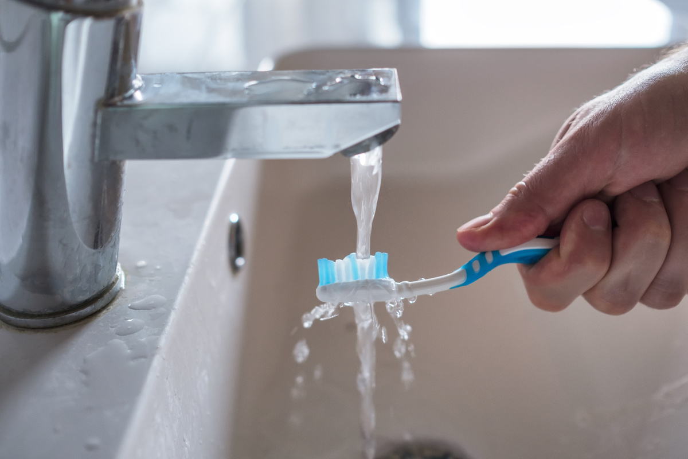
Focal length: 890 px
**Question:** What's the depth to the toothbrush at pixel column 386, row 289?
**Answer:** About 34.9 cm from the camera.

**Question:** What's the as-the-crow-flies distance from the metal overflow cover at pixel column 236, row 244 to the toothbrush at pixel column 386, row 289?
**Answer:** It comes to 10.7 cm.

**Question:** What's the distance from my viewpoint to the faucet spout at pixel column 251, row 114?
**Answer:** It's about 28.1 cm away.

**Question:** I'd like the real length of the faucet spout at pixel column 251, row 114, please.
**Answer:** Approximately 9.6 cm.

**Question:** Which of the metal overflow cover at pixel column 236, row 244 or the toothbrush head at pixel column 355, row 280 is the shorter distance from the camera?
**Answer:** Pretty sure it's the toothbrush head.

